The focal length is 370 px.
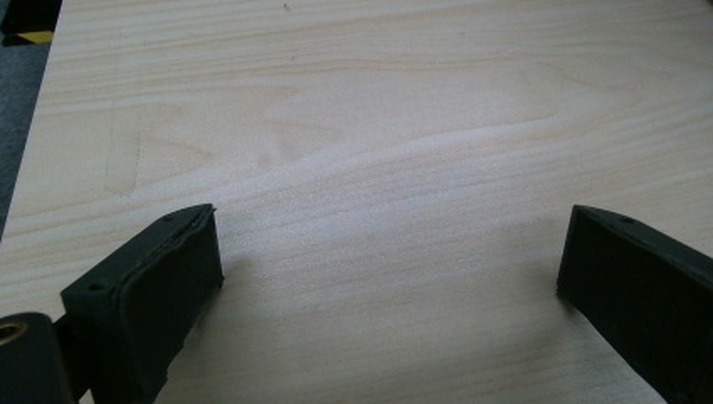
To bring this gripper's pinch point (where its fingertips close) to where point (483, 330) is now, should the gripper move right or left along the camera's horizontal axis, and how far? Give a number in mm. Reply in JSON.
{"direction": "right", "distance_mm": 23}

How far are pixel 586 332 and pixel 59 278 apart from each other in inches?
5.55

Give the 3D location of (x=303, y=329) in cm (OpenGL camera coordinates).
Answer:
(-1.4, -3.2, -9.3)

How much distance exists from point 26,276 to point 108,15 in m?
0.107

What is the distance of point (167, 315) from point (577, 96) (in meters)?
0.140

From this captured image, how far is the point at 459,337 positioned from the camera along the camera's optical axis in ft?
0.303

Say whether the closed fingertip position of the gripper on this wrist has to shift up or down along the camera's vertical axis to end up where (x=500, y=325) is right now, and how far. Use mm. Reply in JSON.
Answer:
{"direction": "down", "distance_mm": 24}

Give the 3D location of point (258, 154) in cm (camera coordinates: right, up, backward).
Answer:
(-3.2, 1.5, -11.7)

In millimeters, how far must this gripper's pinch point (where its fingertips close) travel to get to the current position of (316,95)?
53

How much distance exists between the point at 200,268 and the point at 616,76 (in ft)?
0.494

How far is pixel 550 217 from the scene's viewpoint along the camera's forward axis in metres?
0.107

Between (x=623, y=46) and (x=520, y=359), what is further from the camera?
(x=623, y=46)

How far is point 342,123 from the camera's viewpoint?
4.81 inches

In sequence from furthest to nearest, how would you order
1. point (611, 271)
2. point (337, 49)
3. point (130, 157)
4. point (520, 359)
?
point (337, 49) > point (130, 157) > point (520, 359) > point (611, 271)

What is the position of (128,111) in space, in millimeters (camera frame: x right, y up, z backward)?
(-79, 31, -125)

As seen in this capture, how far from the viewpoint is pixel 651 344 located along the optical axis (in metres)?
0.061

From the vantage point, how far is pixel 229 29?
143 mm

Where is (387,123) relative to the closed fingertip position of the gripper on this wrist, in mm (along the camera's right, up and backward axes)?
(1, 34, -9)

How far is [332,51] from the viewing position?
137mm

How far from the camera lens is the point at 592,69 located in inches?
5.22

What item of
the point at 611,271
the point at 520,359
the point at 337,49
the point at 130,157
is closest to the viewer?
the point at 611,271

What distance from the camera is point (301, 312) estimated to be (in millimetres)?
95

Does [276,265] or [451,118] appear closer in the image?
[276,265]

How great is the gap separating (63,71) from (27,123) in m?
1.049

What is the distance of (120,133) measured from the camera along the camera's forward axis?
12.1 centimetres

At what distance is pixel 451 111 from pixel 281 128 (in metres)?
0.058

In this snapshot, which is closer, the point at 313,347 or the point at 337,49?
the point at 313,347
